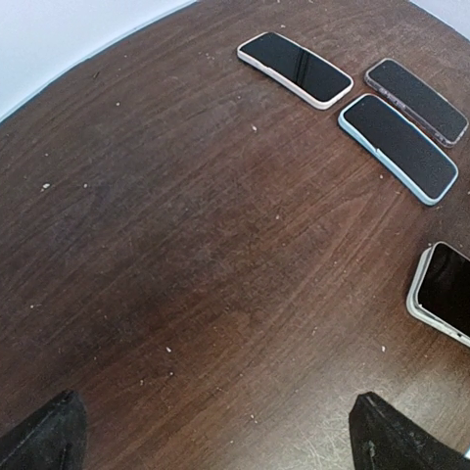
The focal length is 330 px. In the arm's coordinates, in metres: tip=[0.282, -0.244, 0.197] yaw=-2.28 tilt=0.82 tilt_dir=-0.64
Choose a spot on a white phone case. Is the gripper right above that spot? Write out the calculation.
White phone case: pixel (322, 105)
Spot straight below the gripper: (234, 388)
Offset right in the image: about 0.110 m
Offset up in the image: about 0.301 m
Image right, in the arm's axes = (cos(yaw), sin(yaw)) = (cos(-2.28), sin(-2.28)) = (-0.651, -0.759)
Image up, in the arm's axes = (-sin(yaw), cos(yaw)) = (0.759, -0.651)
Move = offset right * image right + offset up * image up = 0.110 * (-0.651, -0.759) + 0.301 * (0.759, -0.651) = (0.157, -0.279) m
New position = tip + move = (0.282, -0.244) + (0.157, -0.279) = (0.439, -0.523) m
Length of the move = sqrt(0.157^2 + (-0.279)^2) = 0.320 m
Lined up (within 0.02 m)? 0.320 >= 0.02, so no
